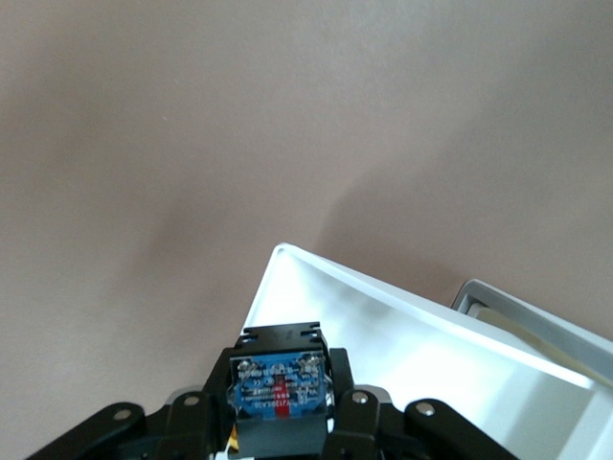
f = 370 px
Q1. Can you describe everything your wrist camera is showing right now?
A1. A plain beige-grey surface with soft shadows fills most of the view. At the bottom are black gripper parts with screws and an exposed blue circuit board, in front of a white open container. A grey-rimmed object is partly visible at the right edge.

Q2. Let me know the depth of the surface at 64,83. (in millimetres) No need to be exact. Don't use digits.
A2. Two hundred eighty-two millimetres

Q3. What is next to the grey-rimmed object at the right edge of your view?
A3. The white open container is next to it.

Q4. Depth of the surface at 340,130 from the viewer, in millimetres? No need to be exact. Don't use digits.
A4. Two hundred eighty-eight millimetres

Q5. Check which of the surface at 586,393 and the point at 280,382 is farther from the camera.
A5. The surface at 586,393

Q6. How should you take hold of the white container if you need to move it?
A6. Grip it gently by one of its thin upper edges and keep it level as you lift.

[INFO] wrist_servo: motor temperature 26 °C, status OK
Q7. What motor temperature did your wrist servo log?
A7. 26 °C

